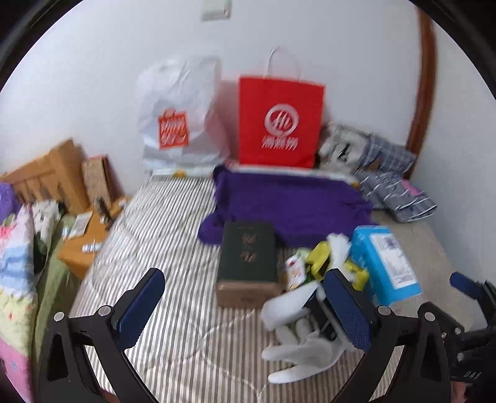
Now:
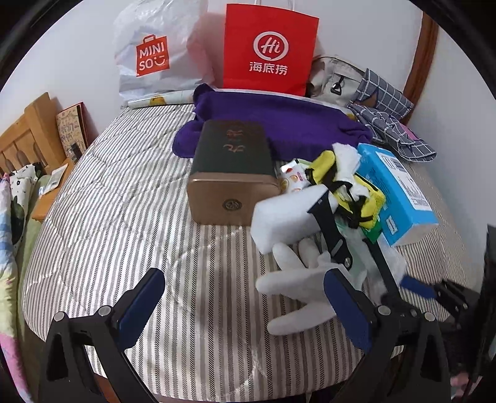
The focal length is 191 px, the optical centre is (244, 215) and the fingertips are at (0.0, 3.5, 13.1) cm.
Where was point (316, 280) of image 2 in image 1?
[306, 352]
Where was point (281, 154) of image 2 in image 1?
[287, 242]
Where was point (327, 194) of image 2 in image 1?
[317, 291]
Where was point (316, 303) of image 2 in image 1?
[304, 365]
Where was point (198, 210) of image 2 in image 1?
[222, 300]
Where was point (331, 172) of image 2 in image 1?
[325, 264]
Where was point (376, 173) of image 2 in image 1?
[367, 256]
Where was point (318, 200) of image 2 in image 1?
[309, 297]
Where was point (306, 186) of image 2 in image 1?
[302, 281]
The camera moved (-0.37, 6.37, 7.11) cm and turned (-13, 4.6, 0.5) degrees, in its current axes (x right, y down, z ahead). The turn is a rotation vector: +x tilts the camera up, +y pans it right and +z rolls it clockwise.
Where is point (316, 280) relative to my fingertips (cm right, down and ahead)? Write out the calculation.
Same point in image 1: (306, 352)
Lens distortion: too large to triangulate
Depth by eye ~ 13.5 cm
Right of the camera ~ 5.6 cm
Down from the camera ~ 5.0 cm
Offset = (right, down, depth) - fingertips = (5.6, 5.0, 13.5) - (0.0, 3.5, 13.1) = (5.6, 1.5, 0.4) cm
Between the fingers? no
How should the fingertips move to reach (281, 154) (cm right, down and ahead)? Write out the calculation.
Same point in image 1: (287, 242)
Lens distortion: too large to triangulate
Depth by eye ~ 26.6 cm
Right of the camera ~ 5.4 cm
Down from the camera ~ -8.9 cm
Offset = (right, down, depth) - fingertips = (5.4, -8.9, 26.6) - (0.0, 3.5, 13.1) = (5.4, -12.4, 13.5) cm
Between the fingers? no
